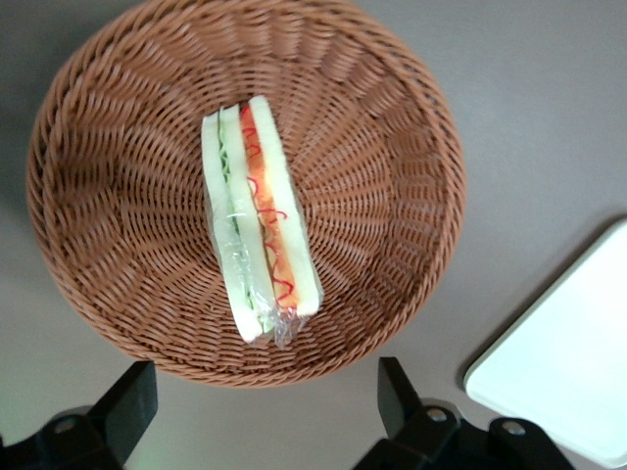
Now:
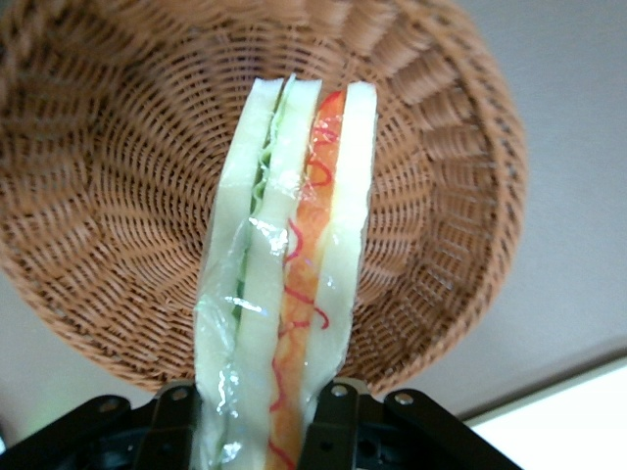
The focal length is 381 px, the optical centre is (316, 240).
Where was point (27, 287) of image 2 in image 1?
[103, 324]
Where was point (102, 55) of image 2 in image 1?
[106, 127]
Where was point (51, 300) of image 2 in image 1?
[123, 330]
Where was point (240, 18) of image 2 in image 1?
[195, 64]
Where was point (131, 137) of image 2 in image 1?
[144, 183]
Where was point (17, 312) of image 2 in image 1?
[96, 365]
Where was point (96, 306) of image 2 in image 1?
[158, 328]
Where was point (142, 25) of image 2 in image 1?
[128, 95]
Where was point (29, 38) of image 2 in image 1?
[59, 129]
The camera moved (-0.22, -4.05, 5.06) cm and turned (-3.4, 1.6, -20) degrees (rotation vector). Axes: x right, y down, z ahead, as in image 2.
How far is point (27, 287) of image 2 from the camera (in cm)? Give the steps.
Same point in image 1: (103, 324)
Lens distortion: small
With the camera's turn undone = (103, 324) rotated by (3.4, -1.6, 20) degrees = (78, 222)
Shift in y = 222 - 287 = -65 px
Pixels from centre = 222 - 240 = -18 px
Depth = (focal length * move down - pixels from centre * move ahead) / shift = (381 * (-4.05) - (-18) * 5.06) / (-65) = (-1543.05 - (-91.08)) / (-65) = -1451.97 / (-65) = 22.3 cm
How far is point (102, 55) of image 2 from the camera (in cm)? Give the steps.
Same point in image 1: (106, 127)
Lens distortion: small
With the camera's turn undone = (106, 127) rotated by (3.4, -1.6, 20) degrees = (144, 30)
Shift in x = 144 - 102 = 42 px
Pixels from centre = 144 - 316 = -172 px
Depth = (focal length * move right - pixels from centre * move ahead) / shift = (381 * (-0.22) - (-172) * 5.06) / 42 = (-83.82 - (-870.32)) / 42 = 786.5 / 42 = 18.7 cm
